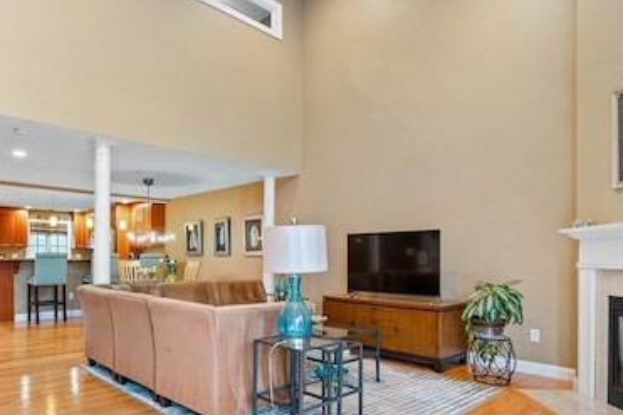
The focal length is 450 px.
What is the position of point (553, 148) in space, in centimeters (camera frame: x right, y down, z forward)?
(222, -51, 445)

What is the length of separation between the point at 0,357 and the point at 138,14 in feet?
13.1

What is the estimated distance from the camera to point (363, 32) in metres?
6.19

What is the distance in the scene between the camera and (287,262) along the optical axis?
2.58 meters

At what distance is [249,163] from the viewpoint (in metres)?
6.19

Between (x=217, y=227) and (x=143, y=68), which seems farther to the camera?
(x=217, y=227)

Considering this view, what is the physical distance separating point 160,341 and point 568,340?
363cm

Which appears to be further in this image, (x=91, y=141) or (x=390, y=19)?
(x=390, y=19)

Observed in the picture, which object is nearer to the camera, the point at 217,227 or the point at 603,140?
the point at 603,140

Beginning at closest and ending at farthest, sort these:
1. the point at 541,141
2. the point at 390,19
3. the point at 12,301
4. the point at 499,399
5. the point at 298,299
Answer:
the point at 298,299
the point at 499,399
the point at 541,141
the point at 390,19
the point at 12,301

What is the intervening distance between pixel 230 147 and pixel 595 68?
151 inches

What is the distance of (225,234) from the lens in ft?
26.7

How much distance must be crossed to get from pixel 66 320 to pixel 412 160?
605 cm

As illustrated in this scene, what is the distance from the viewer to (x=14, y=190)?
26.8 feet

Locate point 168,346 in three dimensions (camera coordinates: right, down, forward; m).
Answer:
(-1.01, 0.98, 3.02)

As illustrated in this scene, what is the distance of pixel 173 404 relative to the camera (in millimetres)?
3158

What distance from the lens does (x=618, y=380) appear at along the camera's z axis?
3388 millimetres

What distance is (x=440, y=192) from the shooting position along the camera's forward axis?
514cm

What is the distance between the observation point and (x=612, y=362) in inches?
135

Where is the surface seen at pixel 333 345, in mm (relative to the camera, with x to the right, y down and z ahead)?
(121, 825, 2622)

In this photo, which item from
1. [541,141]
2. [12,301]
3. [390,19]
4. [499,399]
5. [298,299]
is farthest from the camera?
[12,301]

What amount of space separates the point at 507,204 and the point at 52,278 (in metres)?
6.62

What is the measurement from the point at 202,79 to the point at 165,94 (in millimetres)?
576
